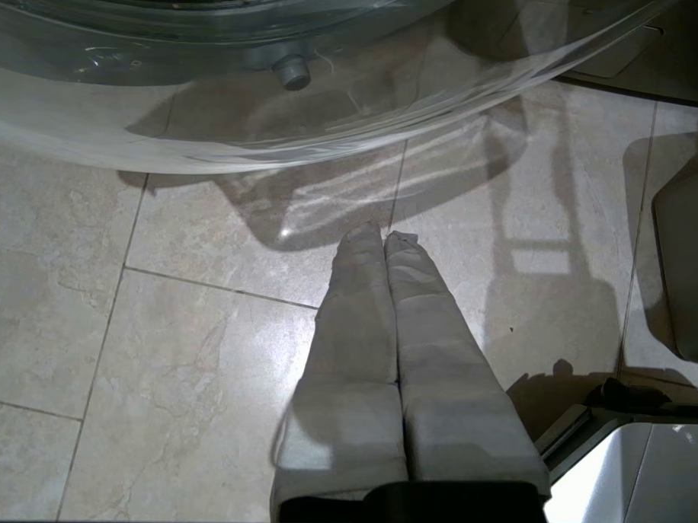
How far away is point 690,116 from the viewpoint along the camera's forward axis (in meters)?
0.718

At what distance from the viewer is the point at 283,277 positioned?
667 millimetres

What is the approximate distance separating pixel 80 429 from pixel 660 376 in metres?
0.774

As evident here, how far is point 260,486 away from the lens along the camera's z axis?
0.634 m

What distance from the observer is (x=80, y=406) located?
635 millimetres

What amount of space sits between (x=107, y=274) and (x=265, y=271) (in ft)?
0.700

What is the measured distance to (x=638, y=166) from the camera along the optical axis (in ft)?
2.317

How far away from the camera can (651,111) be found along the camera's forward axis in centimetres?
71.8

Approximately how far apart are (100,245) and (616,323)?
707 mm

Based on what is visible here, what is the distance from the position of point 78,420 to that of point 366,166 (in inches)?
20.20

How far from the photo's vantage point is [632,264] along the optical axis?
0.687 metres

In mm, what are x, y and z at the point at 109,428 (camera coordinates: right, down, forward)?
(-315, 220, 633)

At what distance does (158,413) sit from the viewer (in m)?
0.637

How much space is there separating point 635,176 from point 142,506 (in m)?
0.803

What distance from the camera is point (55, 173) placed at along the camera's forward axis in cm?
67.3

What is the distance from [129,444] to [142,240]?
270 millimetres

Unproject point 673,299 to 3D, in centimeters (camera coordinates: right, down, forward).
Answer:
(42.6, 5.1, 65.9)

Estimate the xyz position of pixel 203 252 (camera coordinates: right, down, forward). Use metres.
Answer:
(-0.200, -0.012, 0.666)
